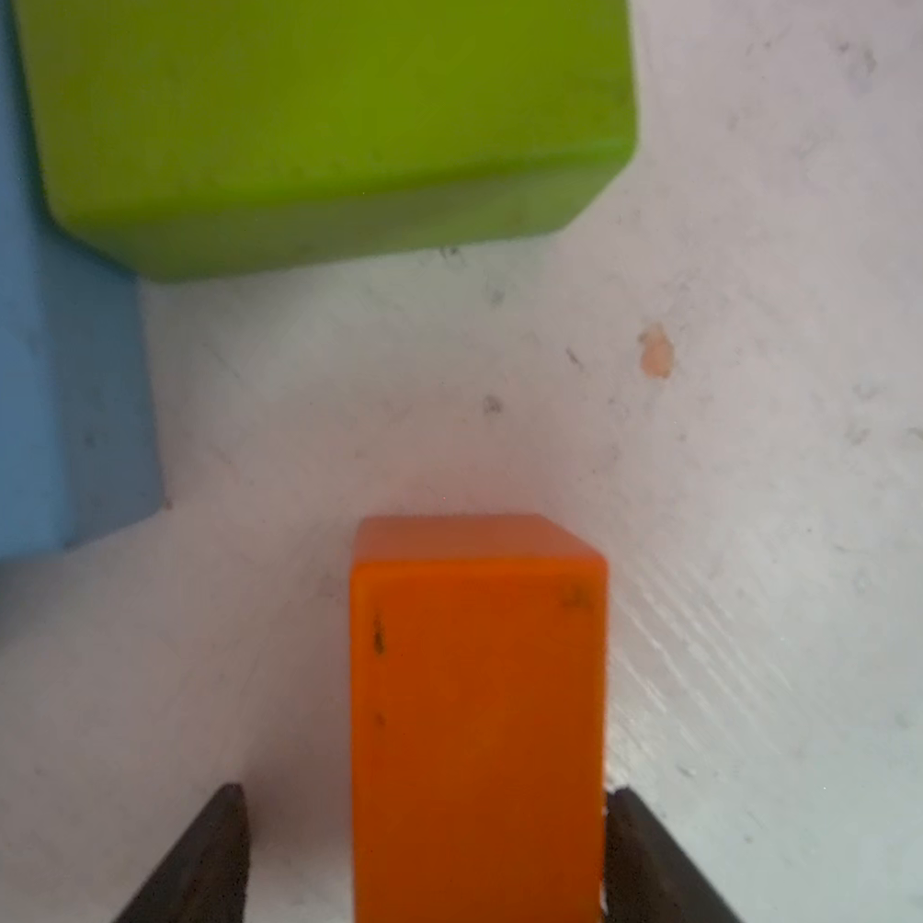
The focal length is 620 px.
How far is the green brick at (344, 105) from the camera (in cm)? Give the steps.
Real size ≈ 6.0 cm
Edges: (32, 105), (634, 105)
Apparent size = 634 - 32 = 602 px
Depth = focal length · real size / apparent size = 620 · 6.0 / 602 = 6.2 cm
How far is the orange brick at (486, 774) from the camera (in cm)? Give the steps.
Real size ≈ 2.8 cm
Edges: (353, 774), (601, 774)
Apparent size = 601 - 353 = 248 px
Depth = focal length · real size / apparent size = 620 · 2.8 / 248 = 7.0 cm
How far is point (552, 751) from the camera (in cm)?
7.0
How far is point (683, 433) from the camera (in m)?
0.095
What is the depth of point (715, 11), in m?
0.090
